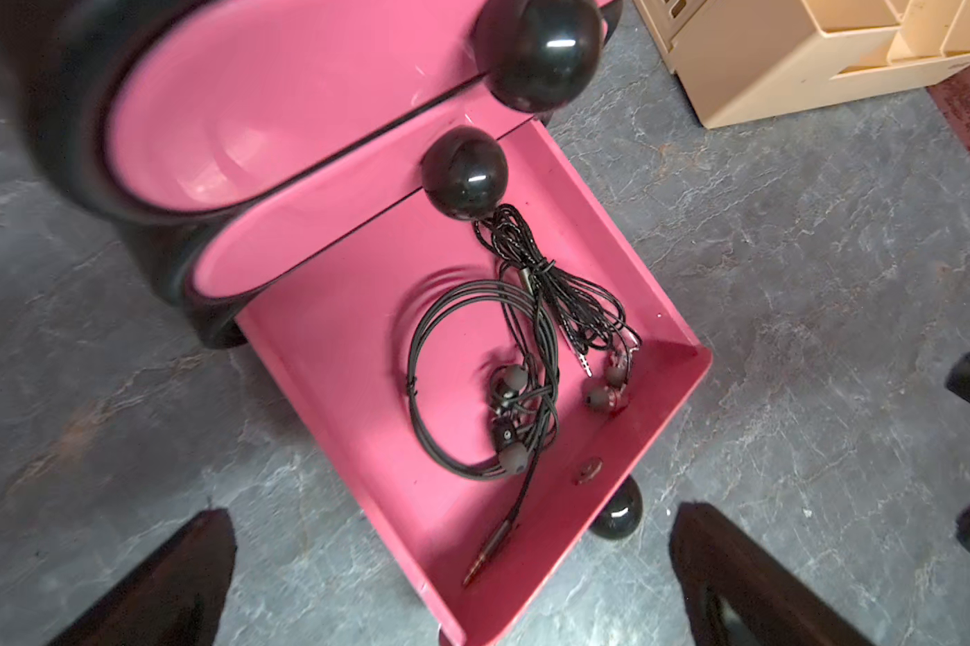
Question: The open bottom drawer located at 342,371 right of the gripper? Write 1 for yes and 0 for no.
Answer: 0

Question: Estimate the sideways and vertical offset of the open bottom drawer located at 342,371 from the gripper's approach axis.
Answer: left: 2.0 in / down: 1.8 in

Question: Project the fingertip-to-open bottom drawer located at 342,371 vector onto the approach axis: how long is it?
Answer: approximately 4.1 in

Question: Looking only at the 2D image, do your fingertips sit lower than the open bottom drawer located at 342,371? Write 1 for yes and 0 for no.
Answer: 1

